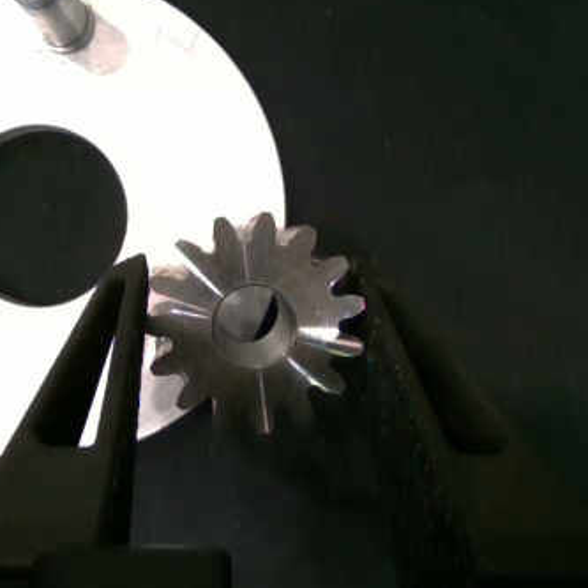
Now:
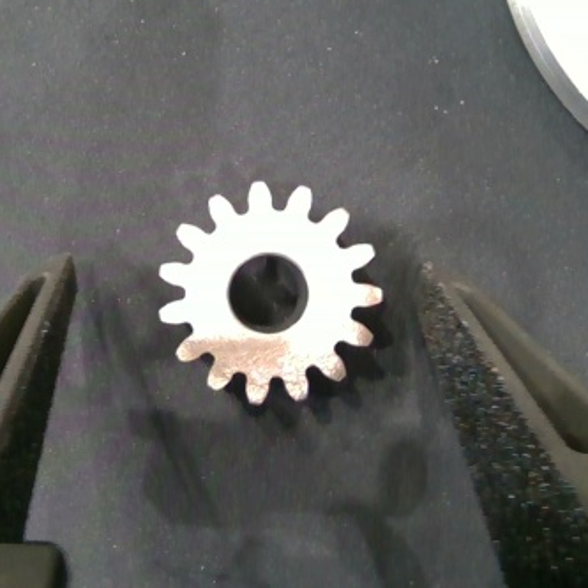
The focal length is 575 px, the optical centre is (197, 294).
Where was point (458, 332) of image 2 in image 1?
on the gripper
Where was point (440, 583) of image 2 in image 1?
out of view
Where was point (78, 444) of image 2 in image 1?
out of view
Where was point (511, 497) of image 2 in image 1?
on the gripper
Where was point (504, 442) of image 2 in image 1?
on the gripper
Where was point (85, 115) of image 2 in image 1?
out of view
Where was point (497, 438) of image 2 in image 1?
on the gripper
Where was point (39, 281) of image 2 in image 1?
on the gripper
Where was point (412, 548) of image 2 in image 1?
out of view
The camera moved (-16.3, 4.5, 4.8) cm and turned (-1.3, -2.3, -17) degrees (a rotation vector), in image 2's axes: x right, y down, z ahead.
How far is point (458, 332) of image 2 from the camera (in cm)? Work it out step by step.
Match in image 1: it moves with the camera, so can't triangulate
Depth by eye ≈ 10.2 cm
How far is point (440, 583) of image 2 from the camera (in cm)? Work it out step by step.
Match in image 1: out of view, so can't triangulate
Depth by eye ≈ 13.4 cm
